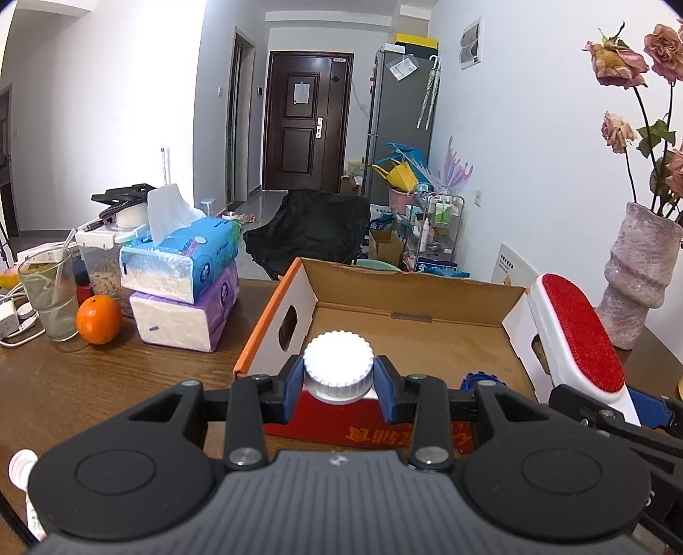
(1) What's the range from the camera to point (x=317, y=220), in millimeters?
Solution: Approx. 1598 mm.
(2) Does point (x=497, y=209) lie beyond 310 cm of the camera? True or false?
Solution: False.
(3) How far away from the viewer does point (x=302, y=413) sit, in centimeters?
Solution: Approx. 22.4 cm.
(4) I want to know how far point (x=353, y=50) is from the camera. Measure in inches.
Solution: Approx. 136.3 in.
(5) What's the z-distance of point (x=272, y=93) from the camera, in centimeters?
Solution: Approx. 378.6 cm.
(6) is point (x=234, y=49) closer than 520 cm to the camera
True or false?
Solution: True.
